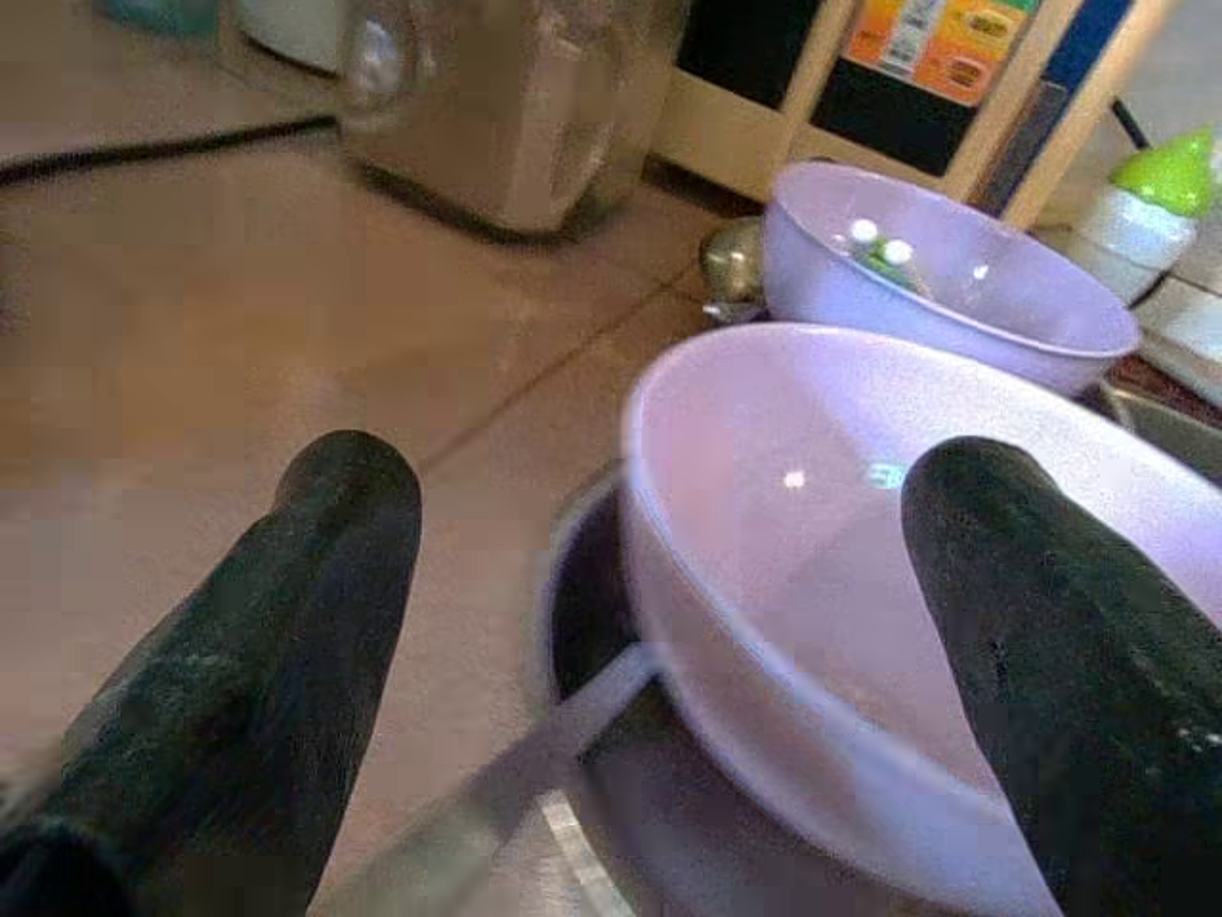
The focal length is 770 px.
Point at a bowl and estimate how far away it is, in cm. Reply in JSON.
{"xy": [1020, 310], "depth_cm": 30.7}
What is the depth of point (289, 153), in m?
0.338
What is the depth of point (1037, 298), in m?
0.306
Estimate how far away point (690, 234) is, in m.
0.380
